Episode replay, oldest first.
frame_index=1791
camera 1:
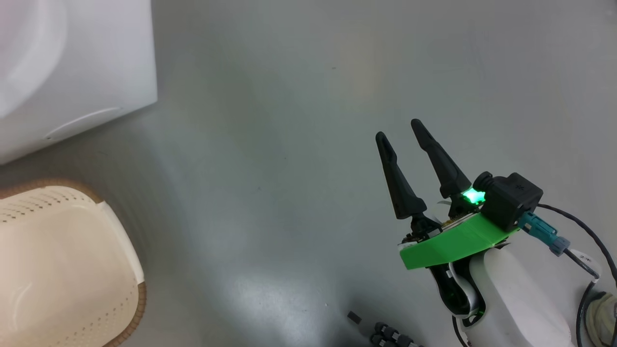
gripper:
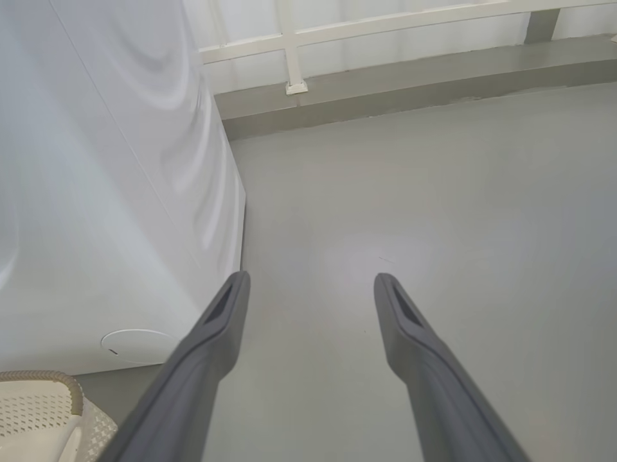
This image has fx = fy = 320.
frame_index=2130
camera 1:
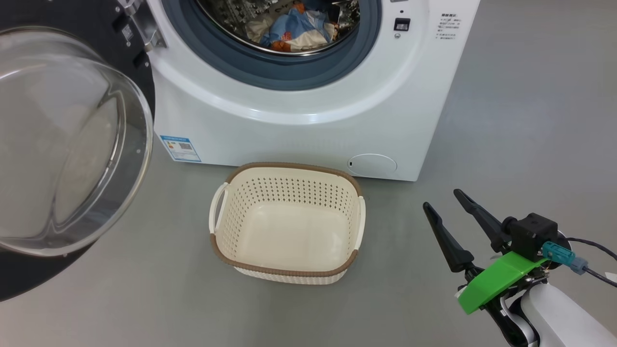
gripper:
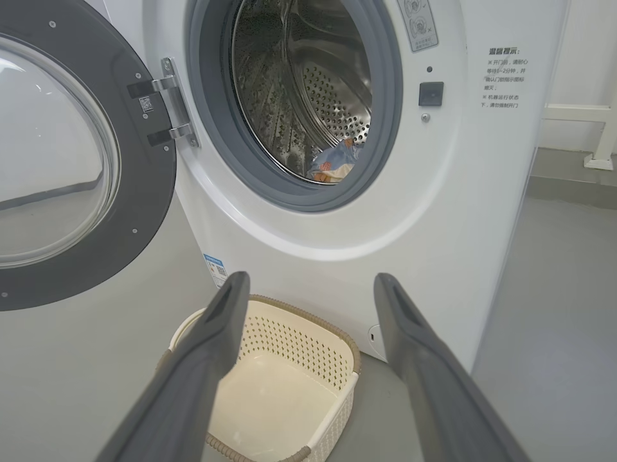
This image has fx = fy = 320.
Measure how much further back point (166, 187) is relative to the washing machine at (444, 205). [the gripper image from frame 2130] I'd say 201 mm.
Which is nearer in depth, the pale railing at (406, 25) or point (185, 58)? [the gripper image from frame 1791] Point (185, 58) is the nearer one.
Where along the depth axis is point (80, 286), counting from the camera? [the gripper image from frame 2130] Roughly 512 mm from the viewpoint.
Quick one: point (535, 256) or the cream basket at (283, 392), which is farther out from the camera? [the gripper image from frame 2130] The farther one is point (535, 256).
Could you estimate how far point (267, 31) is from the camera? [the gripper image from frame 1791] Point (267, 31) sits about 1061 mm away.
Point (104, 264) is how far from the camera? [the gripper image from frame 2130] Roughly 525 mm.
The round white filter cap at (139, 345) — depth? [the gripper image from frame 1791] About 430 mm.
